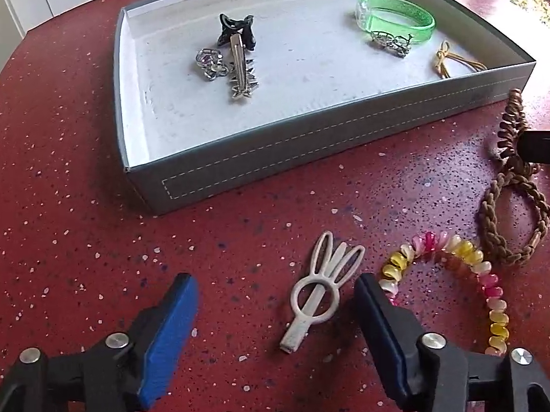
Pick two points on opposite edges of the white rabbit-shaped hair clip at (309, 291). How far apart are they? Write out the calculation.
True size ≈ 1.9 cm
Edge pixels: (294, 284), (338, 306)
Size in the image = sqrt((338 - 294)^2 + (306 - 284)^2) = 49 px
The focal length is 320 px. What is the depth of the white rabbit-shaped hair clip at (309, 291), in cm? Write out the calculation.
Distance = focal length * true size / size in the image = 320 * 1.9 / 49 = 12.4 cm
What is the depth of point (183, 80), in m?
0.201
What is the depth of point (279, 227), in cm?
14.2
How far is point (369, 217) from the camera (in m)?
0.143
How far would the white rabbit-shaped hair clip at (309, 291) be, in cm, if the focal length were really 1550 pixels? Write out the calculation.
Distance = focal length * true size / size in the image = 1550 * 1.9 / 49 = 60.1 cm
